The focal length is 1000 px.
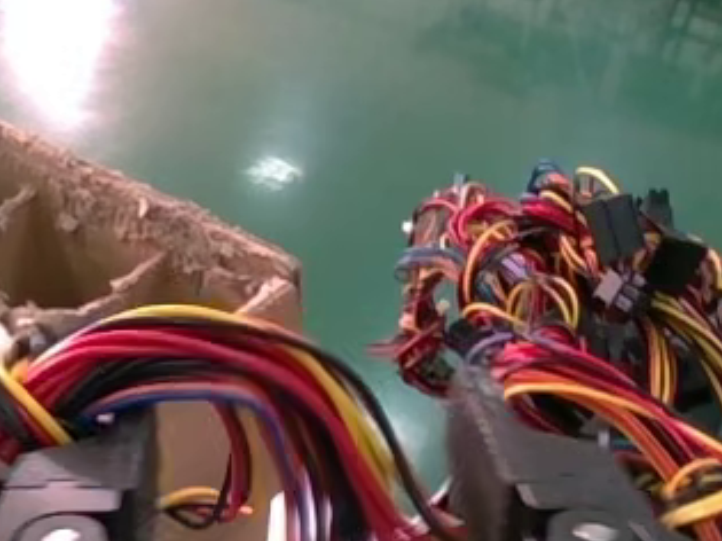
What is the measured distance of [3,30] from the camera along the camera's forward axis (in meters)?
3.280

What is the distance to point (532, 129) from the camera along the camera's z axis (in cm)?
324.6

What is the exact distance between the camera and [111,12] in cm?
351.2

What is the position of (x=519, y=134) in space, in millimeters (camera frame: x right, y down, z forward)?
(469, -407, 3213)

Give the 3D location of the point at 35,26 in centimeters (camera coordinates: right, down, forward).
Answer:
(-109.2, -81.2, 333.5)

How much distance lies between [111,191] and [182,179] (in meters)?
2.179

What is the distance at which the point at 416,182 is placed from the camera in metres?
2.877

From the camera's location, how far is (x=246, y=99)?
3.126m

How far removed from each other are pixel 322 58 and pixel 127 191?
2.977m

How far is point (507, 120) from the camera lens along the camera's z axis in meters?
3.260

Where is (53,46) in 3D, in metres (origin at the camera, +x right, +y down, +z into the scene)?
(-0.997, -0.719, 3.227)

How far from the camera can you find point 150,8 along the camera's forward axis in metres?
3.581

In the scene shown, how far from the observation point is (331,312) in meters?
2.322

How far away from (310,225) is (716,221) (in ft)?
3.805

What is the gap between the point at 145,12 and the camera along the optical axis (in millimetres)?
3549
